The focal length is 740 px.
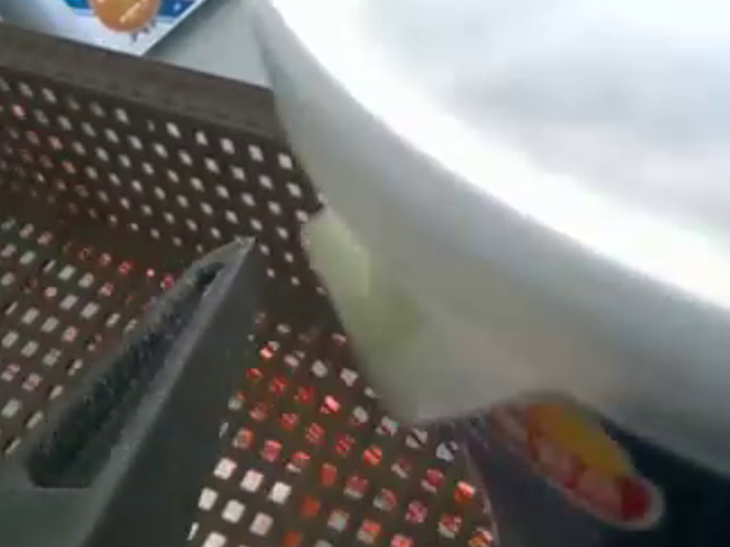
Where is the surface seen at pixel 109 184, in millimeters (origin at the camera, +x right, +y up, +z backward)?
(-87, 31, -285)

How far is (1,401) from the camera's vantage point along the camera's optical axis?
0.290m

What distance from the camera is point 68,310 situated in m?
0.304

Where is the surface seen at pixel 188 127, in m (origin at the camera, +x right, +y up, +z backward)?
(-0.052, 0.044, -0.244)

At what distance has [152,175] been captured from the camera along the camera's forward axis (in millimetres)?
269

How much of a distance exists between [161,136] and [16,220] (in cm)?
11.3

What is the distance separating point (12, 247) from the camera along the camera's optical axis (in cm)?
32.8

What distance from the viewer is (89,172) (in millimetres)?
287

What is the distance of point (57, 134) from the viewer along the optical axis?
0.924ft

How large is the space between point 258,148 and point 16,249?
14.3cm

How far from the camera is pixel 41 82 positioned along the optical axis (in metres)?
0.268

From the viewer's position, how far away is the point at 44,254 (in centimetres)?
32.2

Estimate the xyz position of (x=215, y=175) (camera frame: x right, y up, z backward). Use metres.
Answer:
(-0.046, 0.031, -0.252)

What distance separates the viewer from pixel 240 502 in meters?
0.250
